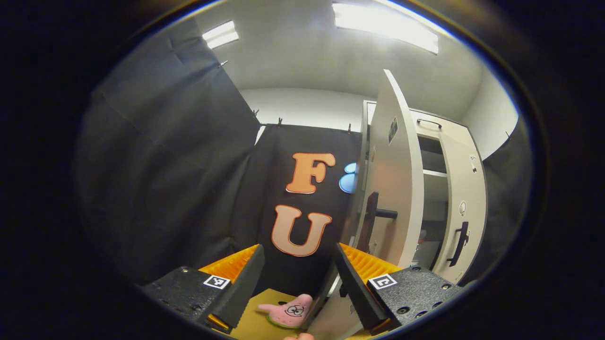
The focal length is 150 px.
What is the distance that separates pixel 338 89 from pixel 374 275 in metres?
2.131

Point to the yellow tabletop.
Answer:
(257,326)

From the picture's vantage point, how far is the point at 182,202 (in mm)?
420

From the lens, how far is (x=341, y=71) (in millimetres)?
1415

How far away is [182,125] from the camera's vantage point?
0.402 meters

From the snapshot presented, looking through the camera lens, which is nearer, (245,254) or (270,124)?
(245,254)

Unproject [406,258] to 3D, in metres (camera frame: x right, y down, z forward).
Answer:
(0.083, 0.078, 0.079)

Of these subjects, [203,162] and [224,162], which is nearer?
[203,162]

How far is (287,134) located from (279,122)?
18.4cm

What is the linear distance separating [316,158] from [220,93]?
681 mm

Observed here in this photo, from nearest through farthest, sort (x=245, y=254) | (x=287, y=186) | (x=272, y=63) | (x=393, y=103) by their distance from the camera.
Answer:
(x=245, y=254), (x=393, y=103), (x=287, y=186), (x=272, y=63)

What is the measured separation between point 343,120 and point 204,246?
4.938 ft

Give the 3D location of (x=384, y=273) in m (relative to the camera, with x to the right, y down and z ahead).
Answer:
(0.056, 0.077, 0.067)

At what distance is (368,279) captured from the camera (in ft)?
0.219

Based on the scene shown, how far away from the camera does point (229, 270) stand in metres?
0.077

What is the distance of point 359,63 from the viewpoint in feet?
4.009

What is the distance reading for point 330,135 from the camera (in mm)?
963

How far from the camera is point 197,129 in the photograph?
483 millimetres
